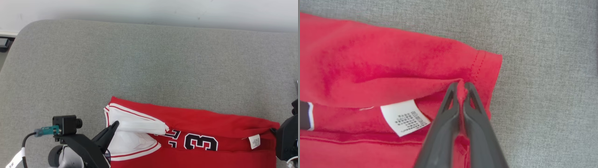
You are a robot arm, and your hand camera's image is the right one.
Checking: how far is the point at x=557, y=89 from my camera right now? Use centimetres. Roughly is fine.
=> 13 centimetres
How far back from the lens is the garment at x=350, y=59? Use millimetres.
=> 125 millimetres
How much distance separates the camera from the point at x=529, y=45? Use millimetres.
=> 129 millimetres
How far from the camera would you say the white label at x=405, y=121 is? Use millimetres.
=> 131 millimetres
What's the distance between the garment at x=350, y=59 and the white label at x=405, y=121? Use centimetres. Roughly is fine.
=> 6 centimetres
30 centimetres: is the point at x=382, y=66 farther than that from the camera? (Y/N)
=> N
